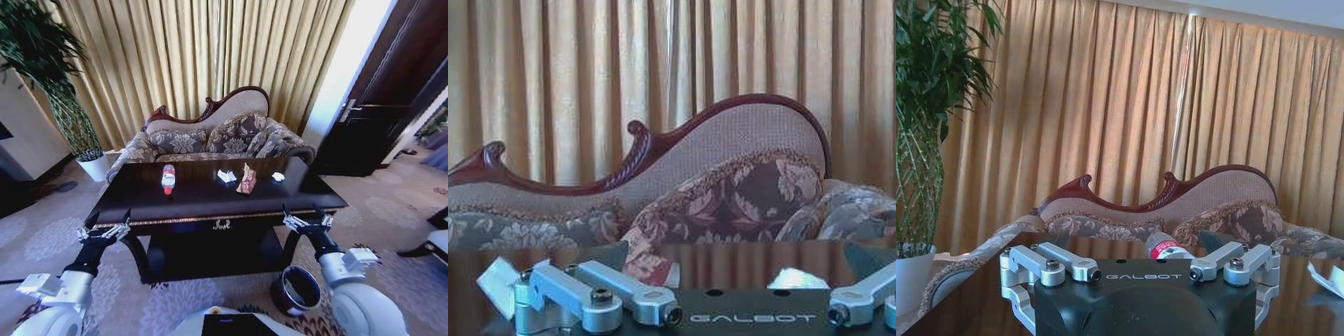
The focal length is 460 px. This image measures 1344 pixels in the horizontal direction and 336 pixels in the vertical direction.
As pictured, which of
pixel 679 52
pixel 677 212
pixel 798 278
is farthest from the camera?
pixel 679 52

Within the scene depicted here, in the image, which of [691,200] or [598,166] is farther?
[598,166]

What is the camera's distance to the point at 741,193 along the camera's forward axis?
160.9 centimetres

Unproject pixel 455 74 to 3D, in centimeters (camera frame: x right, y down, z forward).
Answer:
(-108.2, -47.1, 236.6)

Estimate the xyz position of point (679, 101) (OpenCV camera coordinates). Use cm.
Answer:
(4.5, -34.8, 237.3)

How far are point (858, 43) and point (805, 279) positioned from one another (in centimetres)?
223.5

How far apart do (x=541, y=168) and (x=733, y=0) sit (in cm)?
133.3

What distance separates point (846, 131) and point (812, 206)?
110.3cm

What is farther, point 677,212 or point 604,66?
point 604,66

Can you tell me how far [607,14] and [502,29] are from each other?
53.2 cm

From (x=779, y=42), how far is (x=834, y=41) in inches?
11.99

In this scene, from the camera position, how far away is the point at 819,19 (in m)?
2.363

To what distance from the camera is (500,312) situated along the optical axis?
493 millimetres

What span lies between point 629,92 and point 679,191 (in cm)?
88.3

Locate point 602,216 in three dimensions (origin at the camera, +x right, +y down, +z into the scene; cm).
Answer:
(-24.8, 17.0, 168.3)

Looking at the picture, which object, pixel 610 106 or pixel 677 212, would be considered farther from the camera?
pixel 610 106

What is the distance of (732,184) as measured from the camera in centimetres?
161.6

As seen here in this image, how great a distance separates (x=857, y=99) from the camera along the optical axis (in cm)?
241.9

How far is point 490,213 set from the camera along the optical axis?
1.668 m

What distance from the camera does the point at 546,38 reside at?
2347 mm

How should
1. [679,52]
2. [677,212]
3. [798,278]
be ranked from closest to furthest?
[798,278] < [677,212] < [679,52]

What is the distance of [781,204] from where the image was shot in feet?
5.209

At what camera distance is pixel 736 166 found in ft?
5.358
